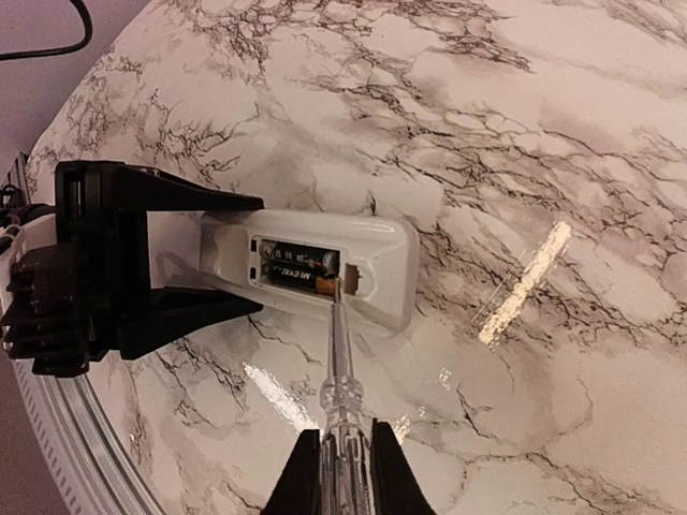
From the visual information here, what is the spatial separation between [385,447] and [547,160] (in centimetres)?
17.3

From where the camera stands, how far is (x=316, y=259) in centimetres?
15.6

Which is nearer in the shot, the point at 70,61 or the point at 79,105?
the point at 79,105

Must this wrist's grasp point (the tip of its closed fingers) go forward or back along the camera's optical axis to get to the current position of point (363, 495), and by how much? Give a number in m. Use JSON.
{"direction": "back", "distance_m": 0.020}

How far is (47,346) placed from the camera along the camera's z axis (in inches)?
3.12

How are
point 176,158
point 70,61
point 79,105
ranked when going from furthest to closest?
point 70,61 → point 79,105 → point 176,158

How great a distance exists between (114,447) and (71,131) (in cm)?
39.6

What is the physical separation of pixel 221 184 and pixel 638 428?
292mm

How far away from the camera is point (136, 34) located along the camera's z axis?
1.315ft

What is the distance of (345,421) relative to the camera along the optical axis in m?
0.090

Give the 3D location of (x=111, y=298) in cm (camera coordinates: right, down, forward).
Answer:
(-10.7, 2.1, 15.4)

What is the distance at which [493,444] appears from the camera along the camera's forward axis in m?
0.149

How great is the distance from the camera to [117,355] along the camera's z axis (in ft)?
0.802

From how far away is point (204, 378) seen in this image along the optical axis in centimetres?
21.2

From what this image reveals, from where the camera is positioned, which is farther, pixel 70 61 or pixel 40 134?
pixel 40 134

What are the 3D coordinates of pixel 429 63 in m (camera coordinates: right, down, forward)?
(0.063, -0.127, 0.219)

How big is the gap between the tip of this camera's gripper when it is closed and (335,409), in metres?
0.010

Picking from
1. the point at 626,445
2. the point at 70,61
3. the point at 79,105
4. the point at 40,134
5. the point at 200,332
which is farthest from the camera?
the point at 40,134

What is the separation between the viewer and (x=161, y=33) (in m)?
0.368

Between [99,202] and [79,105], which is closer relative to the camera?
[99,202]

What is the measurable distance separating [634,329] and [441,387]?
0.103m

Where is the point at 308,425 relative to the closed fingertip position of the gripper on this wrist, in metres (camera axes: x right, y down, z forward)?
(-0.016, 0.039, 0.088)

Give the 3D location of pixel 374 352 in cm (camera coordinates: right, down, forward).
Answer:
(2.0, 4.9, 18.2)

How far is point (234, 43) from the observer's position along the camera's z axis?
30.0cm

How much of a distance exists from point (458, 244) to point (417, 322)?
0.045 m

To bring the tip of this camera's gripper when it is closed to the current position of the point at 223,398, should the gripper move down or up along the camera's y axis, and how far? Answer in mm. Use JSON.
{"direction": "down", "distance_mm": 35}

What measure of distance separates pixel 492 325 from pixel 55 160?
520 millimetres
